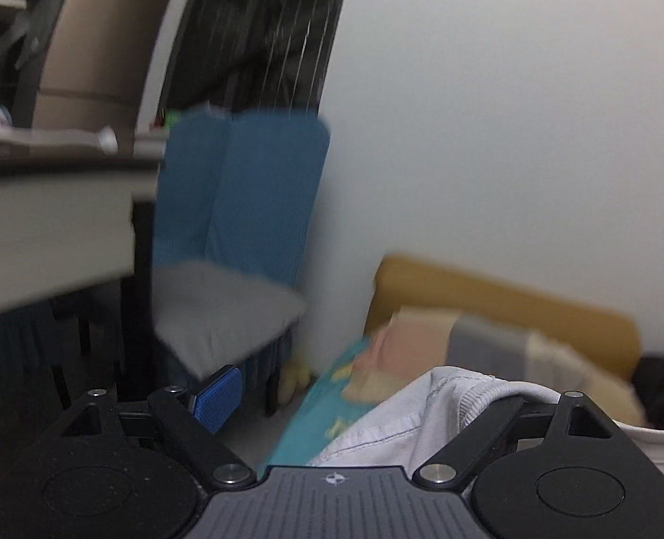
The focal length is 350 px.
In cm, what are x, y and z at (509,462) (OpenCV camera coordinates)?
(3.6, 3.9, 5.6)

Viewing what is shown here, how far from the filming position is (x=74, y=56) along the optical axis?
0.915 metres

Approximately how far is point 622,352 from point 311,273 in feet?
3.208

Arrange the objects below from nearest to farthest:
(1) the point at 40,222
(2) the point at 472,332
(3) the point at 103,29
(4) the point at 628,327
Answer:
(1) the point at 40,222, (2) the point at 472,332, (4) the point at 628,327, (3) the point at 103,29

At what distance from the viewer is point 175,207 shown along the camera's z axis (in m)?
1.123

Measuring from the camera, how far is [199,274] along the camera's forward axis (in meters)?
0.768

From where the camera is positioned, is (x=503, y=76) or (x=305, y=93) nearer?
(x=503, y=76)

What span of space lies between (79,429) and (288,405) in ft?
3.510

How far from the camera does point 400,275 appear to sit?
86.0 centimetres

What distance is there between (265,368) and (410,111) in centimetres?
84.0

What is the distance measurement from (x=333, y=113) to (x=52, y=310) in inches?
39.25

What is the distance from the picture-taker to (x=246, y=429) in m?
0.911

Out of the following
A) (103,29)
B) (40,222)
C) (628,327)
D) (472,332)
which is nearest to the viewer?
(40,222)

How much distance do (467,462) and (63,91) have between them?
158.9 centimetres

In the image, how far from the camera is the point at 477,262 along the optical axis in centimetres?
92.6

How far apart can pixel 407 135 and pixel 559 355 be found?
718 millimetres

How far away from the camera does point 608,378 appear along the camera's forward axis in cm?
47.1

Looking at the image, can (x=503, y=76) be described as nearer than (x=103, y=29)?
Yes

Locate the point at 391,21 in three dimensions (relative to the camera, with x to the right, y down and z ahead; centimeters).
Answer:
(18.3, -78.2, 88.7)

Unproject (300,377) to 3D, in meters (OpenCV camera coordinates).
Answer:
(-0.105, 0.358, 1.121)

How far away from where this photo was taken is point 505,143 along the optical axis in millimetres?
834

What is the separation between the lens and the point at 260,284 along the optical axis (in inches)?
32.10
